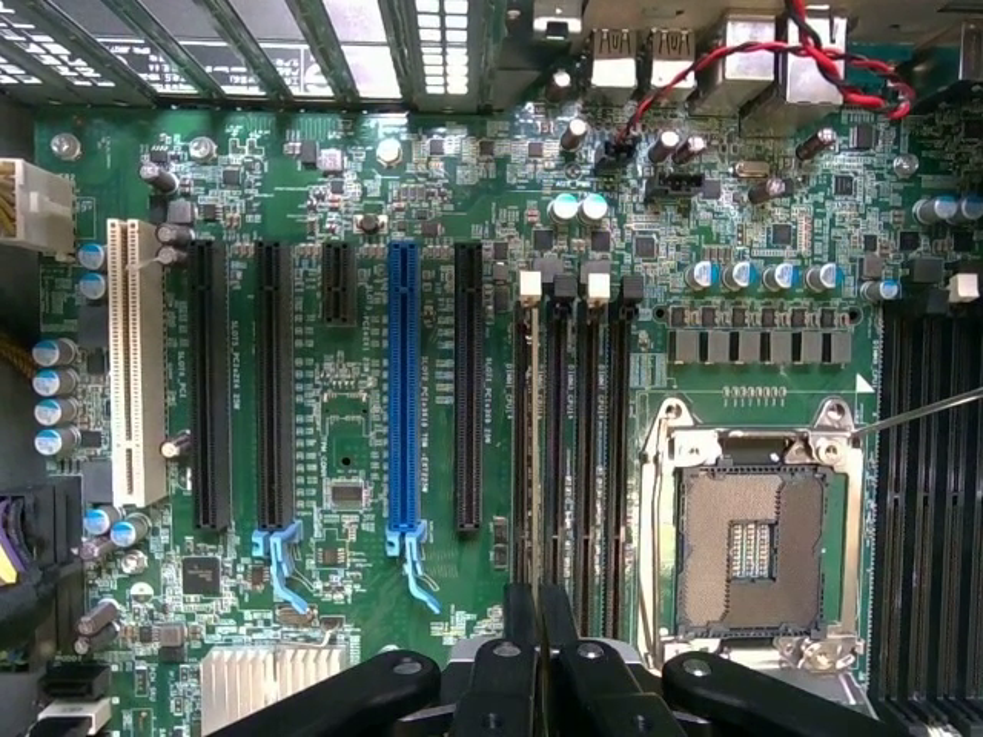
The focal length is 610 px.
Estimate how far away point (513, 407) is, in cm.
20.1
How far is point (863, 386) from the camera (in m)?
0.206
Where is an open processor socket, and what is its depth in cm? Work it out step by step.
Location: (756, 538)
Endpoints: (639, 535), (860, 535)
Span in pixels = 860 − 639 = 221 px
Physical span ≈ 7.8 cm
Distance from the camera = focal length × physical span / span in pixels = 610 × 7.8 / 221 = 21.5 cm
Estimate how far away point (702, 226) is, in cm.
20.1
